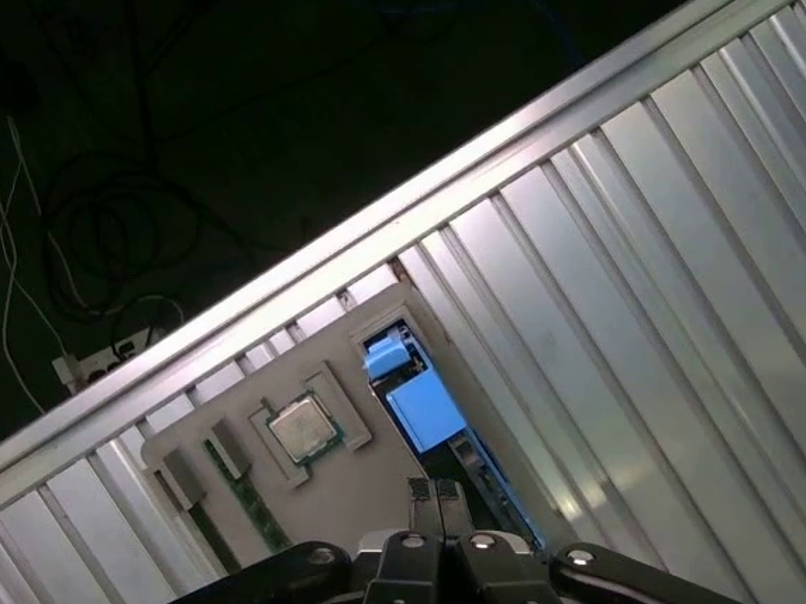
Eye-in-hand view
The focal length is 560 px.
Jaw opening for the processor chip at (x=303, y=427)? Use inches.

1.3 inches.

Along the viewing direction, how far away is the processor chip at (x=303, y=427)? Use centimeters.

34.9 centimeters.

